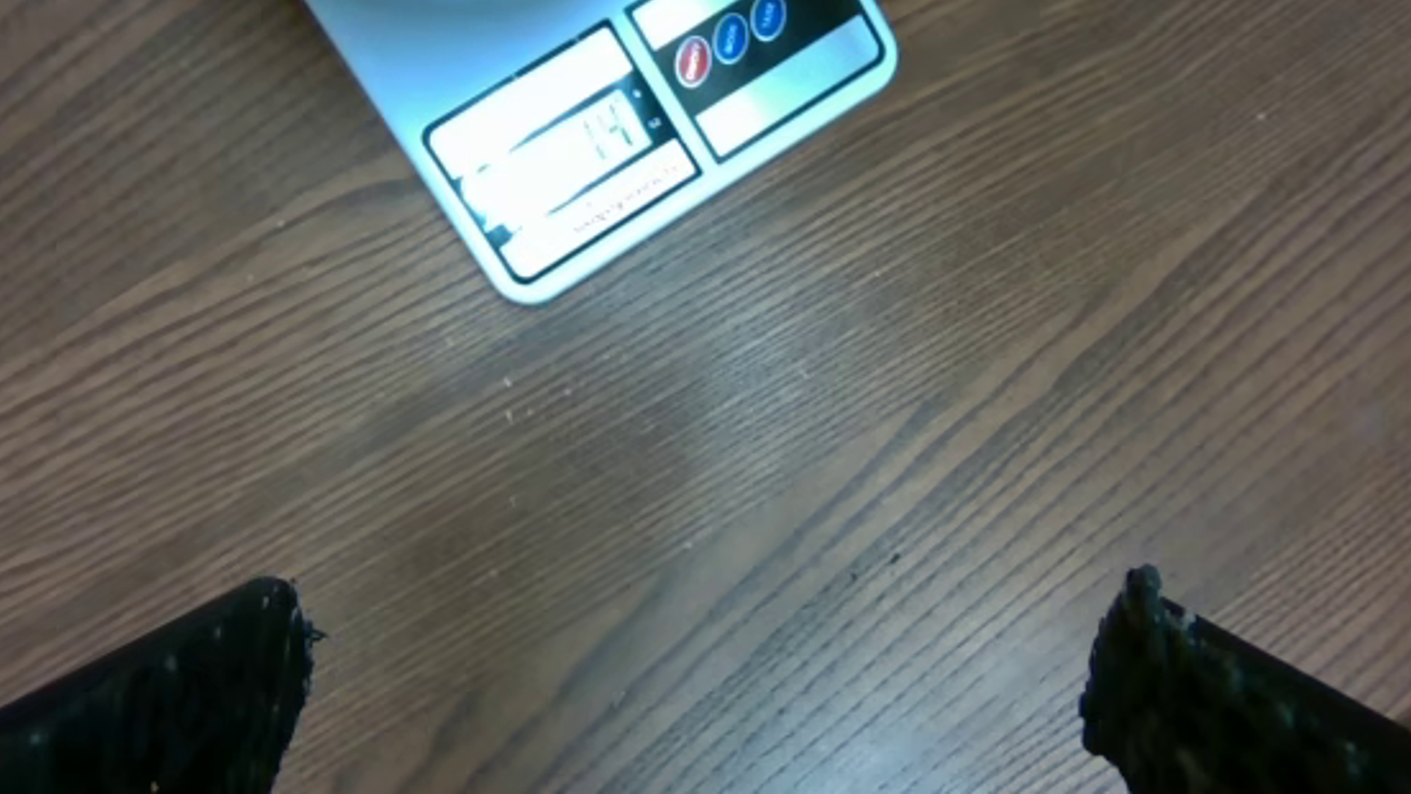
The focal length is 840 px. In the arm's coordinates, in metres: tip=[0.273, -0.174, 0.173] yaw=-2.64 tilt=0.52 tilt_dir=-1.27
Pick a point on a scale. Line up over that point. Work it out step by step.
Scale: at (590, 80)
Where the gripper would land: (648, 462)
Error right in the picture: about -0.021 m
Error up in the picture: about 0.120 m
Picture right, in the arm's axes = (cos(yaw), sin(yaw)) = (cos(-2.64), sin(-2.64)) = (-0.877, -0.481)
Picture up, in the arm's axes = (-sin(yaw), cos(yaw)) = (0.481, -0.877)
Move = error right * picture right + error up * picture up = -0.021 * (-0.877, -0.481) + 0.120 * (0.481, -0.877) = (0.076, -0.095) m
Target = tip + move = (0.273, -0.174) + (0.076, -0.095) = (0.349, -0.269) m
Distance to move = sqrt(0.076^2 + (-0.095)^2) = 0.122 m
Already lined up (within 0.02 m)? 0.122 >= 0.02, so no
